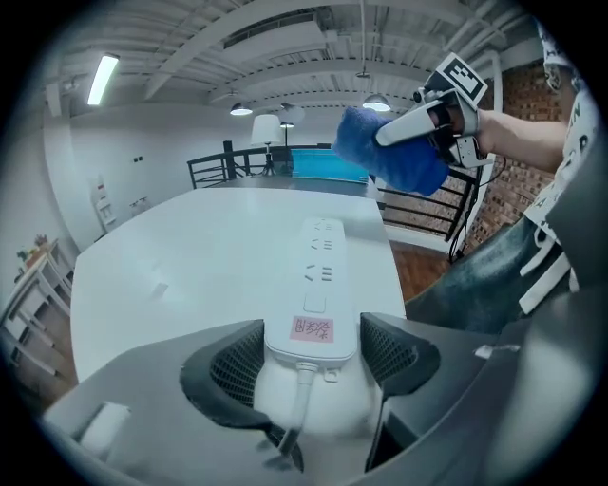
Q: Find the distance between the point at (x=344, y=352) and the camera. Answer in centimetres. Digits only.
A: 6.6
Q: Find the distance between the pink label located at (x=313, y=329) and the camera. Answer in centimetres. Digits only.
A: 8.1
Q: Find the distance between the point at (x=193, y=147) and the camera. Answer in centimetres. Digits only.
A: 259.6
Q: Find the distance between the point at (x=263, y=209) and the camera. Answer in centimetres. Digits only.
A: 32.5
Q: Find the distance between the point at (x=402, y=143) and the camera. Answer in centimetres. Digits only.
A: 13.3
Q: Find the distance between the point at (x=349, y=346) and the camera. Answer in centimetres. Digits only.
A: 6.9
